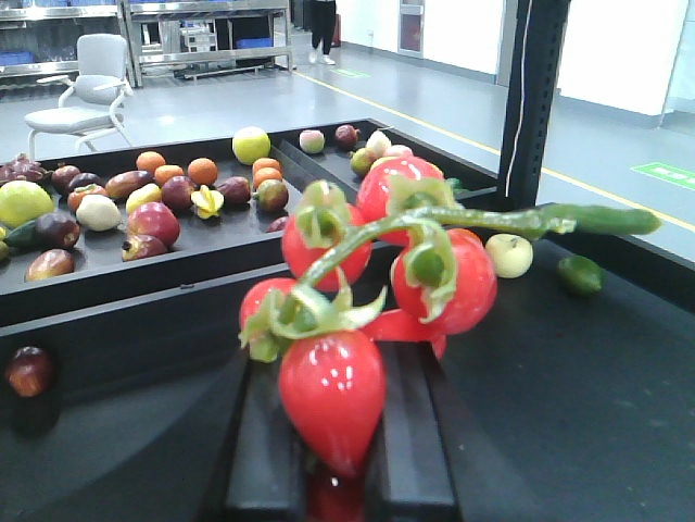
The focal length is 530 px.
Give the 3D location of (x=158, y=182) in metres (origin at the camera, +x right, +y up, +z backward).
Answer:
(-0.460, 0.142, -1.397)

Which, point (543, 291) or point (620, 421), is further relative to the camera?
point (543, 291)

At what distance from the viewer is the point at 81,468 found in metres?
0.63

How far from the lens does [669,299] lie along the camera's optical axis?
90.9 centimetres

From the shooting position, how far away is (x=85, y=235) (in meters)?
1.19

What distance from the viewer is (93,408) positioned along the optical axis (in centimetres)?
71.6

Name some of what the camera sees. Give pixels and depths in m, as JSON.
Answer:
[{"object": "red fruit", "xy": [331, 390], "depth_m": 0.088}]

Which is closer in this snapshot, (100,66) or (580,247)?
(580,247)

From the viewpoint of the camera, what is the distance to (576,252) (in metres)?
1.08

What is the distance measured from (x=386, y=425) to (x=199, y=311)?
808 millimetres

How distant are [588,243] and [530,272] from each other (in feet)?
0.45

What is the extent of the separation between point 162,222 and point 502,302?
2.154 ft

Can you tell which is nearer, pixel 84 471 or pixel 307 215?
pixel 307 215

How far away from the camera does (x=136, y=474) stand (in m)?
0.07

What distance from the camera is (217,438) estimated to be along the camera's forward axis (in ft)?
0.27

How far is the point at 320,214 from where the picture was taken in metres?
0.12

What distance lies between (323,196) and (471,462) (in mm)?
62

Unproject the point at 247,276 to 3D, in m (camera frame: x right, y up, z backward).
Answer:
(-0.145, -0.066, -0.881)
